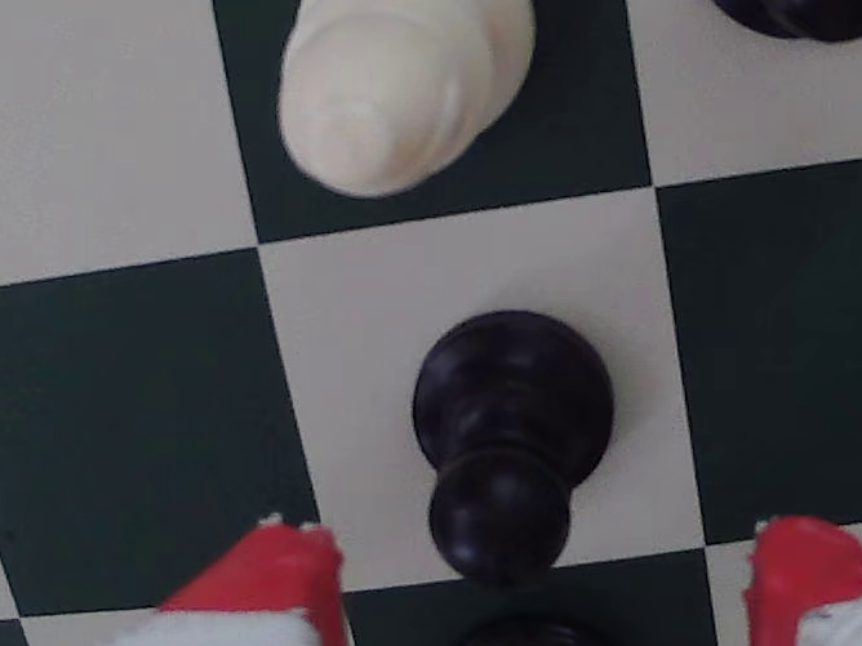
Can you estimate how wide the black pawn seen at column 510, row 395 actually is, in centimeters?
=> The black pawn seen at column 510, row 395: about 1.7 centimeters.
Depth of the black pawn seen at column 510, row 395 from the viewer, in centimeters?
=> I'd say 14.1 centimeters.
